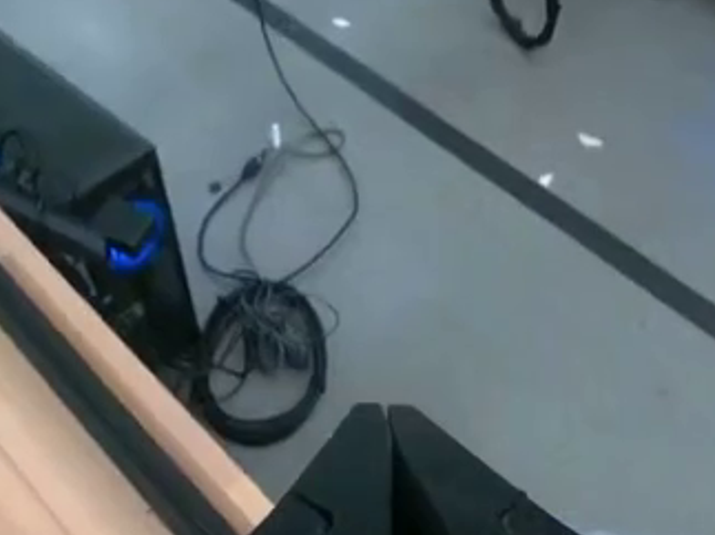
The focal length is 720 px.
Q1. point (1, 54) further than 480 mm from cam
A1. yes

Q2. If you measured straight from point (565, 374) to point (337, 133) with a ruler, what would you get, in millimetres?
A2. Somewhere around 778 mm.

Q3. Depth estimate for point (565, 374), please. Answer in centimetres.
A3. I'd say 134.0 cm.

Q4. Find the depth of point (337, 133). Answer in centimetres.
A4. Looks like 172.9 cm.

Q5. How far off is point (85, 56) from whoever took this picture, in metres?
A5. Approximately 1.905 m.

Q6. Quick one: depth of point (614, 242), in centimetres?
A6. That's 154.0 cm.

